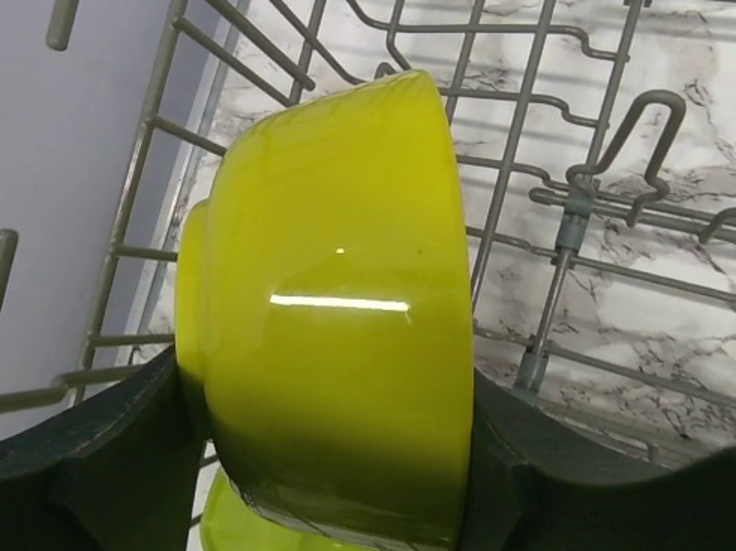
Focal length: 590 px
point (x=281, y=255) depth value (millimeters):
96
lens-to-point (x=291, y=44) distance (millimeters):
341
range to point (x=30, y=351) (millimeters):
335
